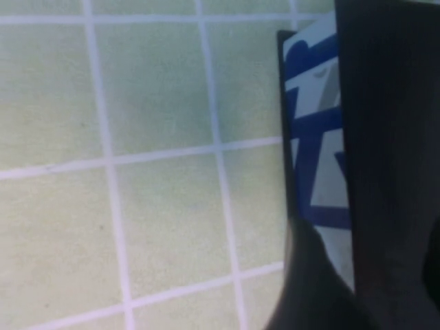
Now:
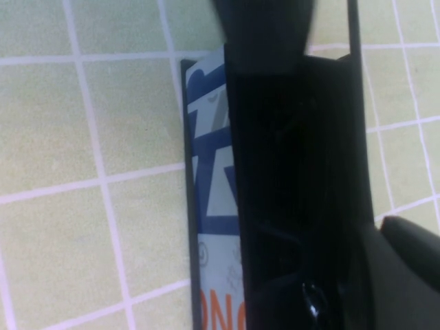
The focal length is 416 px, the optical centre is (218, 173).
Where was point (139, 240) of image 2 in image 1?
[251, 213]
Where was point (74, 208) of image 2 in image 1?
[190, 174]
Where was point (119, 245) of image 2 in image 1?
[231, 215]
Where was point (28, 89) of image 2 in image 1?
[151, 48]
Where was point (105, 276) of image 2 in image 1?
[216, 247]
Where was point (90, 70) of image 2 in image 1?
[211, 30]
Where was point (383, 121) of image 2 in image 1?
out of view
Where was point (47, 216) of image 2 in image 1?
[164, 180]
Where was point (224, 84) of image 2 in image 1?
moved
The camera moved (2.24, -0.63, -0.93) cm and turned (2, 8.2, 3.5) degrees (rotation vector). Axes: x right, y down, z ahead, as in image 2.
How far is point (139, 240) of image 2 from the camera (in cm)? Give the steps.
Same point in image 1: (251, 213)
Lens distortion: small
With the camera's turn undone = (251, 213) rotated by (-2, -8.2, -3.5) degrees = (194, 227)
Disparity in x = 194 − 139 = 55 px
Pixels from centre = 194 − 218 = -24 px
Depth = (focal length × move right − pixels from centre × move ahead) ÷ disparity = (416 × 2.24 − (-24) × (-0.93)) ÷ 55 = (931.84 − 22.32) ÷ 55 = 909.52 ÷ 55 = 16.5 cm
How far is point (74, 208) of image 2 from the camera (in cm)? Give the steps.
Same point in image 1: (190, 174)
Lens distortion: small
With the camera's turn undone = (190, 174) rotated by (-2, -8.2, -3.5) degrees = (130, 192)
Disparity in x = 130 − 74 = 56 px
Pixels from centre = 130 − 218 = -88 px
Depth = (focal length × move right − pixels from centre × move ahead) ÷ disparity = (416 × 2.24 − (-88) × (-0.93)) ÷ 56 = (931.84 − 81.84) ÷ 56 = 850 ÷ 56 = 15.2 cm
